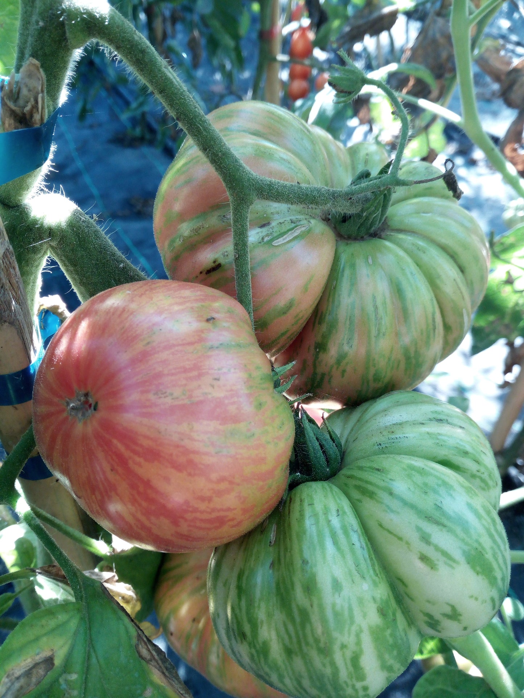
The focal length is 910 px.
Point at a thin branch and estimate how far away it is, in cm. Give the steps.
Location: (73, 533)
Endpoints: (31, 508), (109, 555)
Span in the image = √((109 - 31)² + (555 - 508)²) = 91 px
True span ≈ 3.1 cm
Depth = focal length · true span / span in the image = 910 · 3.1 / 91 = 31.0 cm
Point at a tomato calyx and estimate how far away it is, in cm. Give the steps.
Location: (312, 451)
Endpoints: (300, 402), (312, 481)
Span in the image = √((312 - 300)² + (481 - 402)²) = 80 px
True span ≈ 2.7 cm
Depth = focal length · true span / span in the image = 910 · 2.7 / 80 = 30.7 cm
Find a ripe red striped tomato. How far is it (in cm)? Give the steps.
Location: (163, 417)
Endpoints: (94, 297), (236, 536)
Span in the image = √((236 - 94)² + (536 - 297)²) = 278 px
True span ≈ 7.6 cm
Depth = focal length · true span / span in the image = 910 · 7.6 / 278 = 24.9 cm
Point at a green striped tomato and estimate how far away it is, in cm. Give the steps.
Location: (327, 269)
Endpoints: (176, 161), (458, 342)
Span in the image = √((458 - 176)² + (342 - 161)²) = 335 px
True span ≈ 11.9 cm
Depth = focal length · true span / span in the image = 910 · 11.9 / 335 = 32.3 cm
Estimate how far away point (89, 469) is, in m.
0.249
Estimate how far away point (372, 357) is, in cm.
32.1
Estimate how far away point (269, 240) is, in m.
0.300
